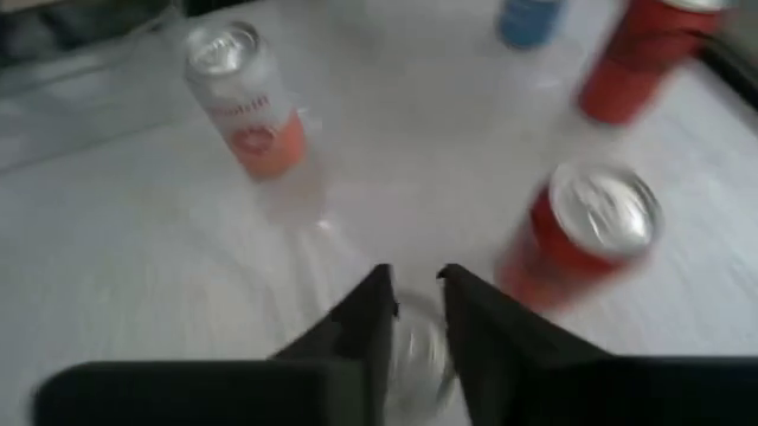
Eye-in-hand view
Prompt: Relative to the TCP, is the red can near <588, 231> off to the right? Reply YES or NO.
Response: YES

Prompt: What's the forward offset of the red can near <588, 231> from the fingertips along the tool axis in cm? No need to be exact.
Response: 8 cm from the fingertips.

